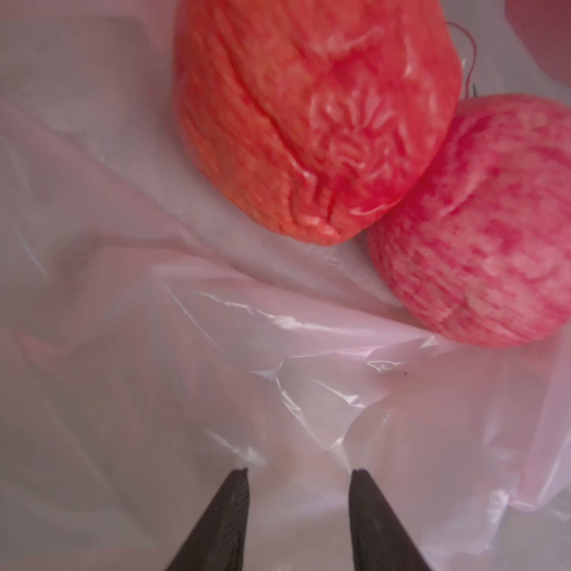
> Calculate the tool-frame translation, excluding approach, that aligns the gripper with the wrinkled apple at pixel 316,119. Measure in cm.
right: 0.3, up: 8.9
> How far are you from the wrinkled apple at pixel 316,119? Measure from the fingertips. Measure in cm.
8.9
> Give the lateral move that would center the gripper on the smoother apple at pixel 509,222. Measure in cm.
right: 5.4
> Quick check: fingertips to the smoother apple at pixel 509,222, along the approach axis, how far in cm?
2.0
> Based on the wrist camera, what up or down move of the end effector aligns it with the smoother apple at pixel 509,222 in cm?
up: 6.6
